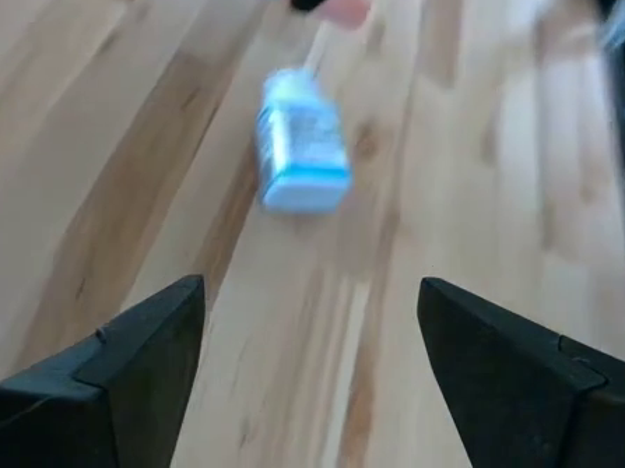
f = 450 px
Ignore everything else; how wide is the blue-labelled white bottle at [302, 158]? 5.1 centimeters
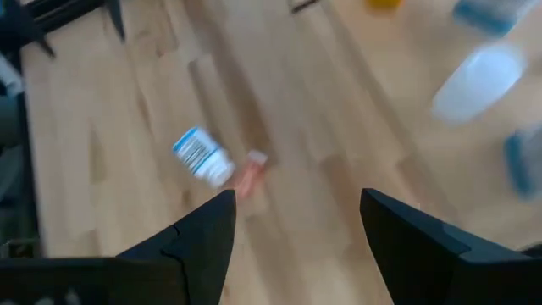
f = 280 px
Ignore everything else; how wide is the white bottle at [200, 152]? 5.2 centimeters
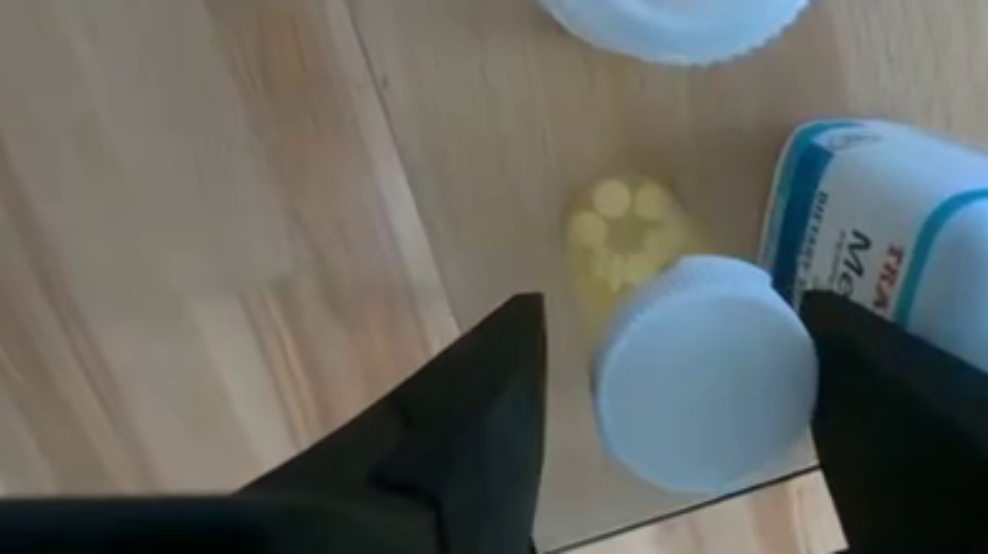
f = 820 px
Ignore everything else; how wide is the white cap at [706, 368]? 2.5 centimeters
